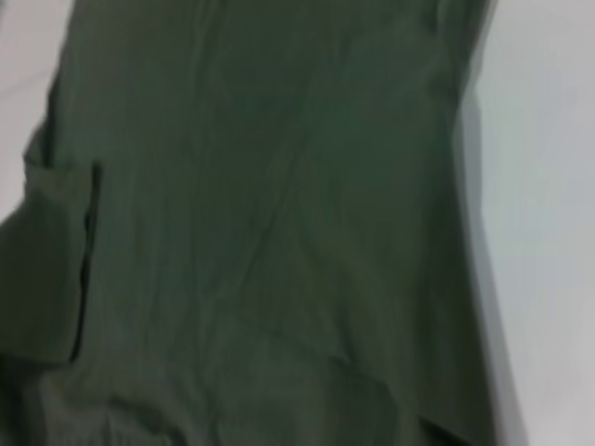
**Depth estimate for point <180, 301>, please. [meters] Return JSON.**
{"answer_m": 0.403}

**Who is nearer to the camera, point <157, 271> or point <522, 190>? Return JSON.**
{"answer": "point <522, 190>"}

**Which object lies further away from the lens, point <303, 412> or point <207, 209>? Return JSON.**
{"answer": "point <207, 209>"}

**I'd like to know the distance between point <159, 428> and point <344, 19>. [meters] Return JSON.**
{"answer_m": 0.300}

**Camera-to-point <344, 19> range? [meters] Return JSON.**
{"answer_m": 0.373}

